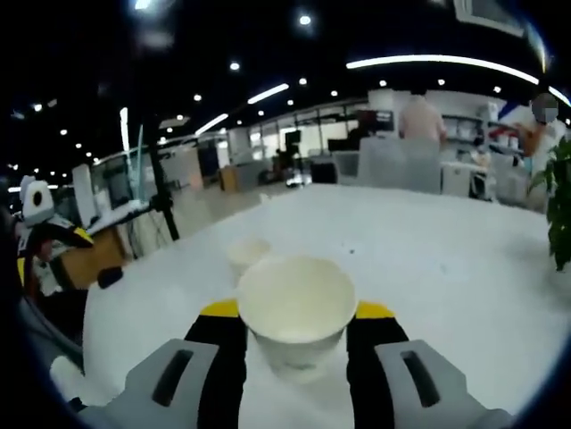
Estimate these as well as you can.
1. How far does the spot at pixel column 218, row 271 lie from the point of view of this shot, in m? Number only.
0.374
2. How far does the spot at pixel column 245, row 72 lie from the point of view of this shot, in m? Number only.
2.905
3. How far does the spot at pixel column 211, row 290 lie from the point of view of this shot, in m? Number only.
0.311
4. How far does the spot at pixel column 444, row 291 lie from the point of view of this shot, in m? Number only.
0.218
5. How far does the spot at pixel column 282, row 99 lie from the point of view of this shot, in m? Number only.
4.850
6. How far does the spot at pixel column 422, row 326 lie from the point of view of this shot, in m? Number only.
0.177
